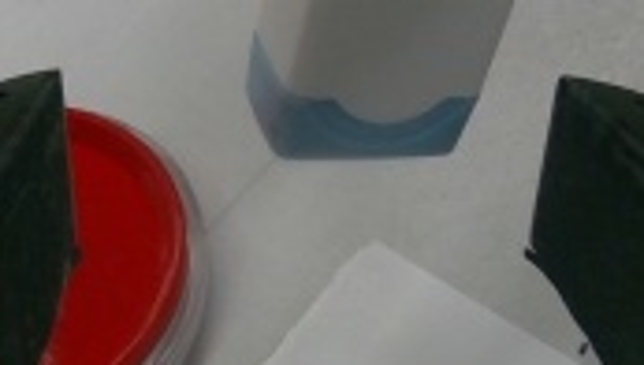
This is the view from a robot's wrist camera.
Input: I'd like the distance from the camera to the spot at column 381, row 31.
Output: 0.086 meters
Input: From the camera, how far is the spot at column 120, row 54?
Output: 0.209 meters
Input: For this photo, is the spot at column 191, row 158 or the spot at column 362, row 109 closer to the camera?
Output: the spot at column 362, row 109
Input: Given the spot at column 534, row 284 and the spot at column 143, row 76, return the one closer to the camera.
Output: the spot at column 534, row 284
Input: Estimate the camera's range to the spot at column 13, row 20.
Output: 0.216 meters
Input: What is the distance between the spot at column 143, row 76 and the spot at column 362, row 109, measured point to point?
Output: 0.124 meters
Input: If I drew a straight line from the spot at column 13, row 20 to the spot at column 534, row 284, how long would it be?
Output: 0.151 meters
